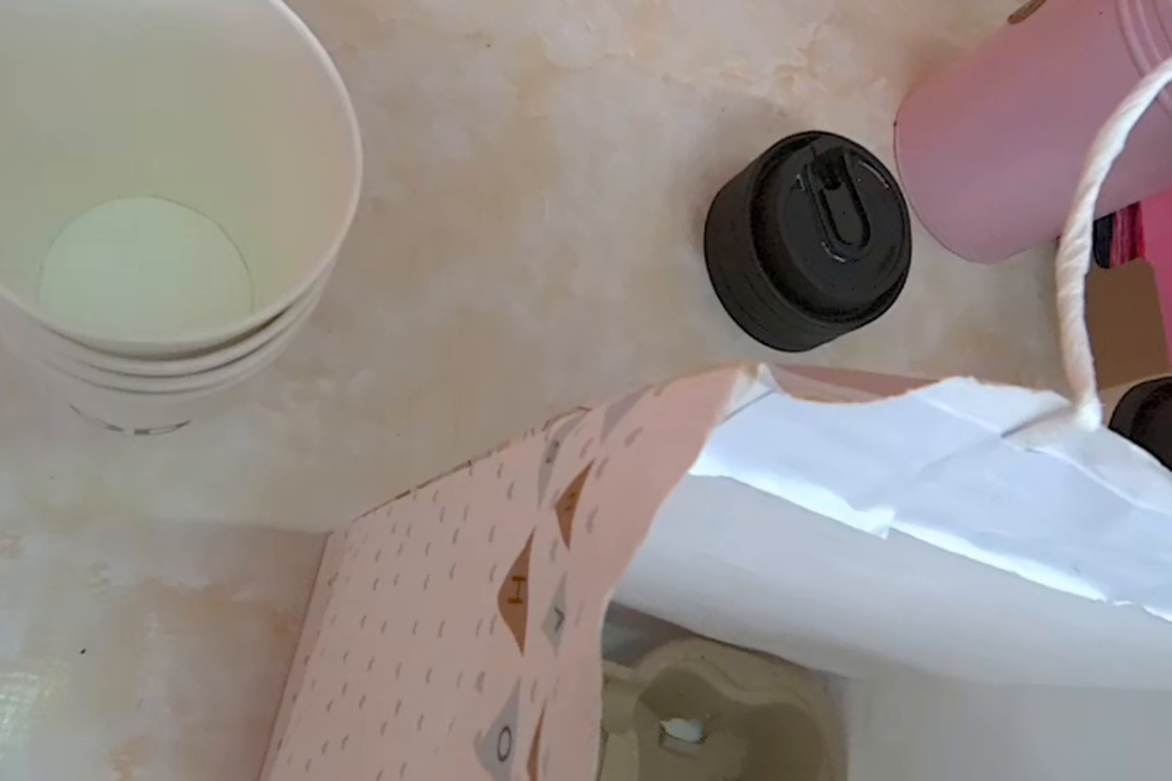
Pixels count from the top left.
Q1. Is the black lid at [808, 212] more than 0.22 m wide, edge to edge?
A1. Nope

Q2. How far off is the black lid at [808, 212] from whoever took this picture? Measure in m.
A2. About 0.406 m

